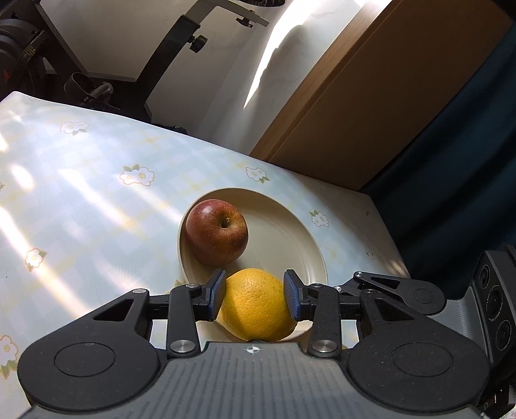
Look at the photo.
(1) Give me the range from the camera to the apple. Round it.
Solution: ~22 cm
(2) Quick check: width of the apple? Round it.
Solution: ~6 cm
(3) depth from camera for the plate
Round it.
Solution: ~32 cm
